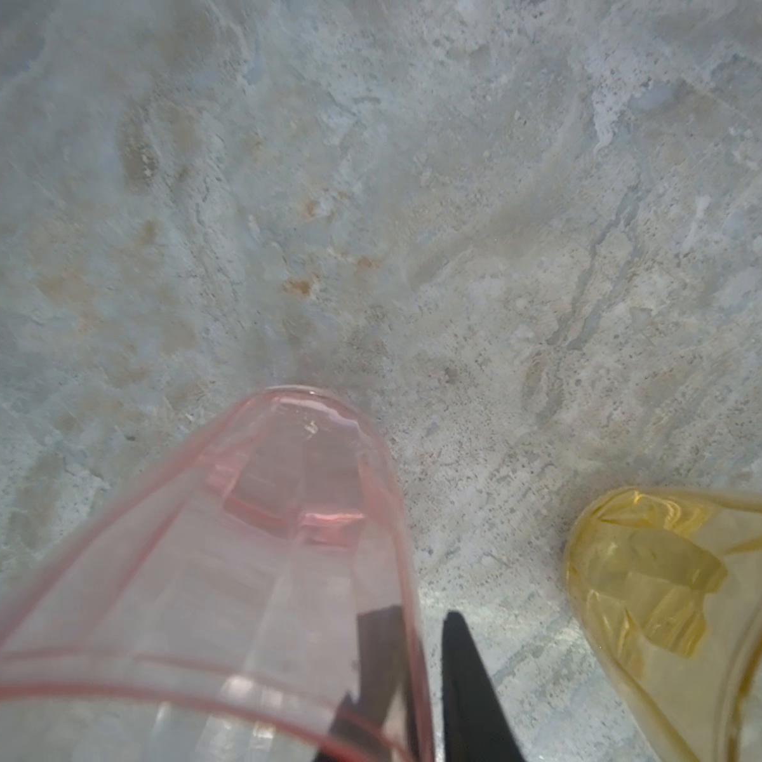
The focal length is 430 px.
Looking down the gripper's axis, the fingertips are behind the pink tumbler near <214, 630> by 4.0cm.
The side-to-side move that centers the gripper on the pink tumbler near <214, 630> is 7.2cm to the left.
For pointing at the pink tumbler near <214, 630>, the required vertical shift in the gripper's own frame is down.
